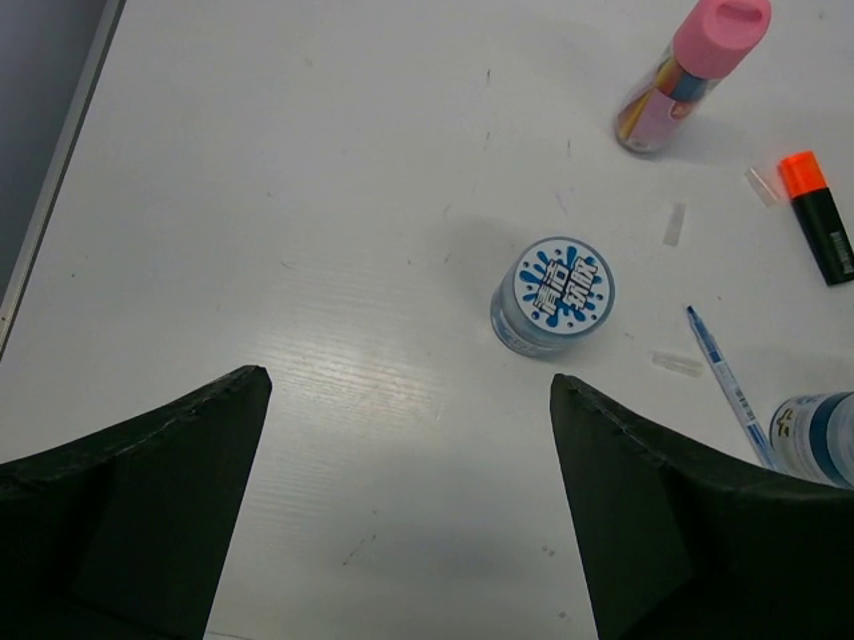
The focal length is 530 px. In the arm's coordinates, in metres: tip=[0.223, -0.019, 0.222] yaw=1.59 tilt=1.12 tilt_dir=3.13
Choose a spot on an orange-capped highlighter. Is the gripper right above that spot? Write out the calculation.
Orange-capped highlighter: pixel (802, 174)
Going straight down, the gripper lands at: (397, 422)
Error right in the picture ≈ 0.306 m
Error up in the picture ≈ 0.190 m
Picture right, in the arm's axes = (cos(yaw), sin(yaw)) = (cos(1.59), sin(1.59)) = (-0.019, 1.000)
Picture up, in the arm's axes = (-sin(yaw), cos(yaw)) = (-1.000, -0.019)
Move = error right · picture right + error up · picture up = 0.306 · (-0.019, 1.000) + 0.190 · (-1.000, -0.019) = (-0.196, 0.302) m
Target = tip + move = (0.223, -0.019) + (-0.196, 0.302) = (0.027, 0.283) m
Distance to move = √((-0.196)² + 0.302²) = 0.360 m
Lined up (within 0.02 m)? 0.360 ≥ 0.02, so no
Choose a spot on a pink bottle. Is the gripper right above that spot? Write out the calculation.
Pink bottle: pixel (722, 30)
Going straight down, the gripper lands at: (397, 422)
Error right in the picture ≈ 0.176 m
Error up in the picture ≈ 0.213 m
Picture right, in the arm's axes = (cos(yaw), sin(yaw)) = (cos(1.59), sin(1.59)) = (-0.019, 1.000)
Picture up, in the arm's axes = (-sin(yaw), cos(yaw)) = (-1.000, -0.019)
Move = error right · picture right + error up · picture up = 0.176 · (-0.019, 1.000) + 0.213 · (-1.000, -0.019) = (-0.216, 0.172) m
Target = tip + move = (0.223, -0.019) + (-0.216, 0.172) = (0.007, 0.153) m
Distance to move = √((-0.216)² + 0.172²) = 0.276 m
Lined up (within 0.02 m)? 0.276 ≥ 0.02, so no
